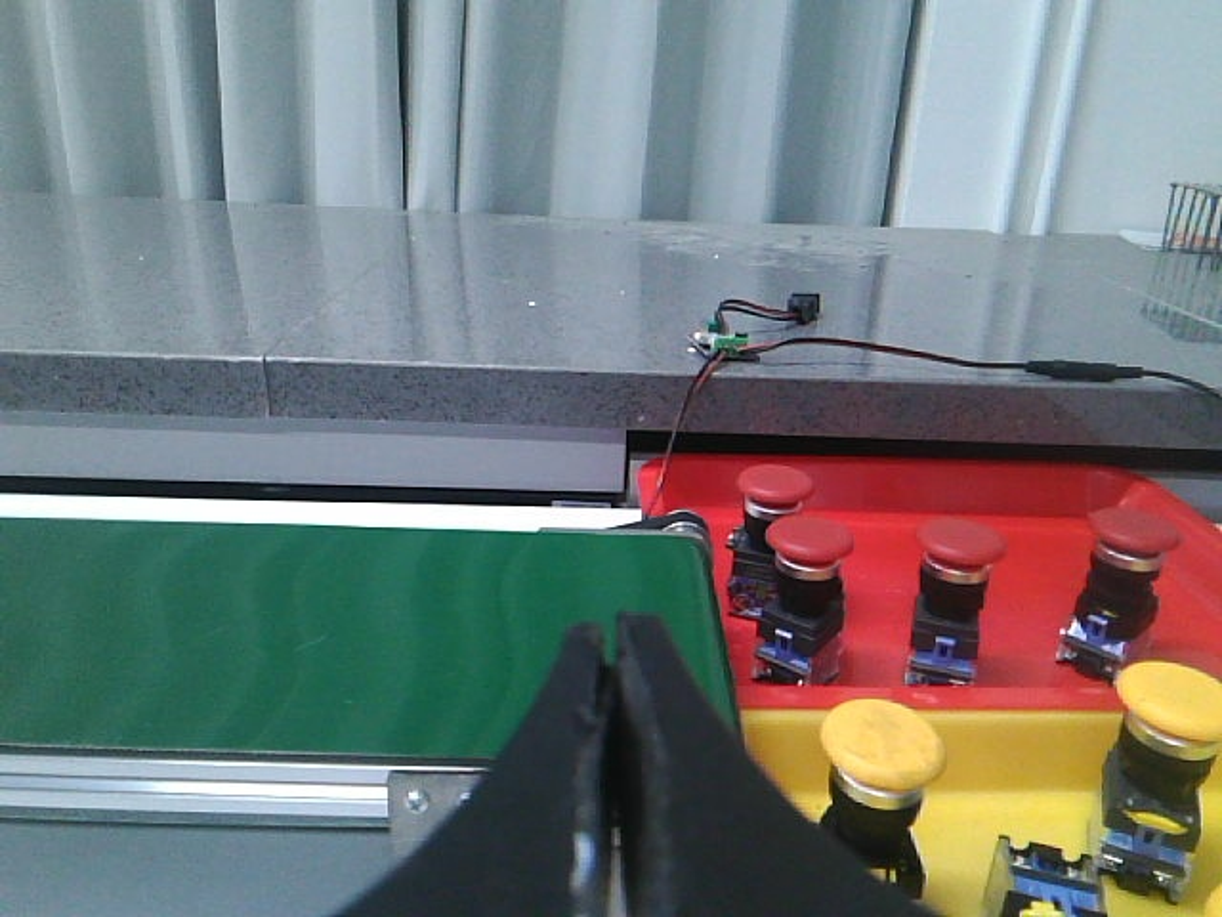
What 3D move in camera directions (left/right, up/down, forward/back) takes the yellow tray at <1024, 772> to the position of the yellow button at <875, 740>? A rough figure will do. Left 84 millimeters; up 41 millimeters; back 88 millimeters
If someone dragged the red tray at <1037, 505> to the yellow tray at <1024, 772>, would that drag bring the object closer to the camera or farther from it? Closer
If the red button at <957, 543> were pushed to the red tray at <1037, 505>, would it move closer to the viewer or farther from the viewer? Farther
Looking at the picture, is the red button at <957, 543> down or up from the yellow tray at <1024, 772>? Just say which. Up
If the robot picked up the yellow button at <875, 740>, which way would it have to carry it in the image to reach the red tray at <1037, 505>, down or up? Up
Is the red button at <957, 543> too wide for gripper fingers that max out at 20 millimeters? Write 1 for yes and 0 for no. 1
